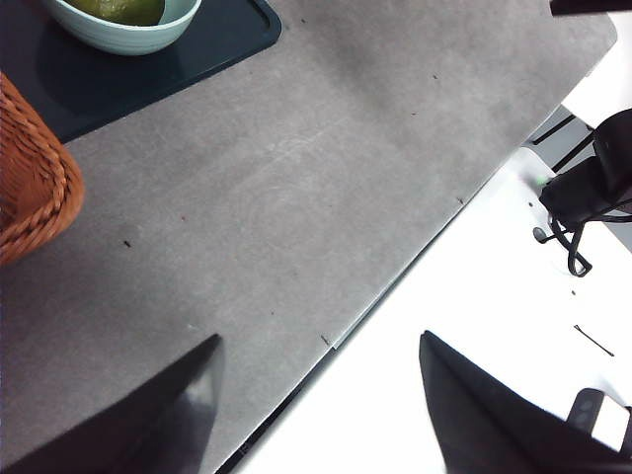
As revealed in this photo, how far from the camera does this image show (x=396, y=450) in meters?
0.334

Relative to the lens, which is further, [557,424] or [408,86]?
[408,86]

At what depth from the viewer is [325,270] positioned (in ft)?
1.200

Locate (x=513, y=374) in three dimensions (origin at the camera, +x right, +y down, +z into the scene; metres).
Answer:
(0.171, 0.124, 0.407)

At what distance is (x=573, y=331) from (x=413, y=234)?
0.201 metres

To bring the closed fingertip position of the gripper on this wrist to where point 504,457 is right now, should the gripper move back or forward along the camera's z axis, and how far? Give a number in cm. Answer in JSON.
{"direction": "back", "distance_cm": 4.7}

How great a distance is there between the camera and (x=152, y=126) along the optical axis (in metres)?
0.350

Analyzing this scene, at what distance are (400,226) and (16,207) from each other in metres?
0.295

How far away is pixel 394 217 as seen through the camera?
0.418 meters

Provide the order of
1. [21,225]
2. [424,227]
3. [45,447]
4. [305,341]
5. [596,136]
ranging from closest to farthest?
[45,447] < [21,225] < [305,341] < [424,227] < [596,136]

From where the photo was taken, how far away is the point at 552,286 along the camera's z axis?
1.548ft

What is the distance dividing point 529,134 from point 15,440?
58.0 centimetres

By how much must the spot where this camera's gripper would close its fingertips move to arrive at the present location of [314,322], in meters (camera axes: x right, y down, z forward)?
(-0.008, 0.036, 0.222)

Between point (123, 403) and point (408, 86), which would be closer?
point (123, 403)

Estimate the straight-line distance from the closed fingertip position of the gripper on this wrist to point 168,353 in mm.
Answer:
204

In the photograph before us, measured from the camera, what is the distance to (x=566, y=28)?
2.329ft

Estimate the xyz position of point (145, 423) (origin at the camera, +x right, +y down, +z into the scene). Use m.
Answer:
(-0.031, 0.032, 0.079)

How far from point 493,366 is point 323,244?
0.189 metres

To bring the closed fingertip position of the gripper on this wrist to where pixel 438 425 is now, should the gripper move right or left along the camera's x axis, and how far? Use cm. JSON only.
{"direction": "right", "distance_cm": 2.6}

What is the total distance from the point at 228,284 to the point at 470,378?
25.5 centimetres

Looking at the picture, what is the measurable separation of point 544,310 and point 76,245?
421mm

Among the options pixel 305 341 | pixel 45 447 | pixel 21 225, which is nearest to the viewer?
pixel 45 447

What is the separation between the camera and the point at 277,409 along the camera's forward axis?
31.2 centimetres

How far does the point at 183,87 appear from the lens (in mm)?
374

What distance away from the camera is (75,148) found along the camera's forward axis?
1.044 feet

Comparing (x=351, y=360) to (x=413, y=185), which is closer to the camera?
(x=351, y=360)

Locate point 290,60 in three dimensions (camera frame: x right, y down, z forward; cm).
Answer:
(-3.2, -17.3, 43.9)
